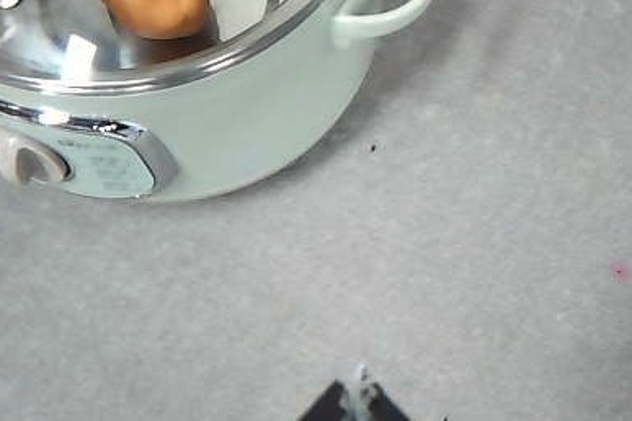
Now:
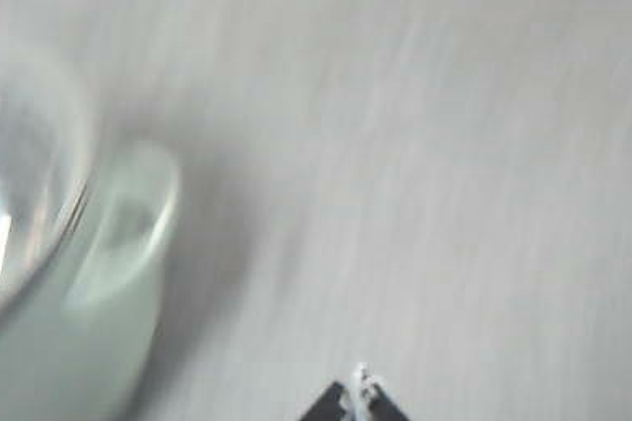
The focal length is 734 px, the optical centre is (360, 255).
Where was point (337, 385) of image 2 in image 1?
on the gripper
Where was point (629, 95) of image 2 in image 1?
out of view
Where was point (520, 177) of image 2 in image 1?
out of view
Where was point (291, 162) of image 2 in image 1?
out of view
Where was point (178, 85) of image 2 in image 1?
out of view
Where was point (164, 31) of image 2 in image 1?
out of view
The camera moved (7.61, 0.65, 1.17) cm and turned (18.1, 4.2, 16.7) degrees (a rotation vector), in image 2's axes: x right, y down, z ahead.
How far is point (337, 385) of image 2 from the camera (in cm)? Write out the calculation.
Match in image 1: it moves with the camera, so can't triangulate
Depth by eye: about 13.7 cm
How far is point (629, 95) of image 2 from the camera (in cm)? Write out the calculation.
Match in image 1: out of view, so can't triangulate
Depth by eye: about 55.1 cm
